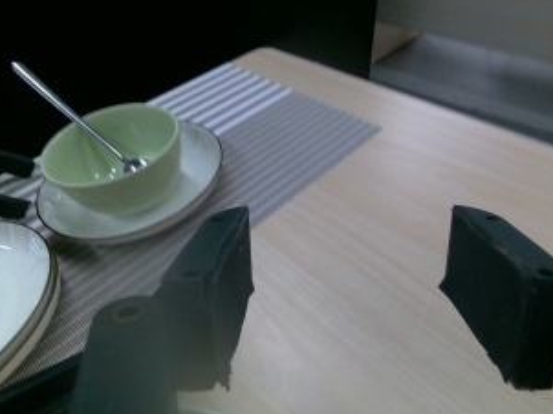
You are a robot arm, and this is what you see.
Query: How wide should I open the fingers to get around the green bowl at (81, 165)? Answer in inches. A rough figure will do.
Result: Close to 5 in.
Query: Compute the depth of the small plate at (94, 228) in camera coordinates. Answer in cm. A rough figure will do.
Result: I'd say 37 cm.
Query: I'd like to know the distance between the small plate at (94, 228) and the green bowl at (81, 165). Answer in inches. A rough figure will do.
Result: It comes to 3 in.
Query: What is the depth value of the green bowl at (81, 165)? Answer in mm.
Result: About 389 mm from the camera.
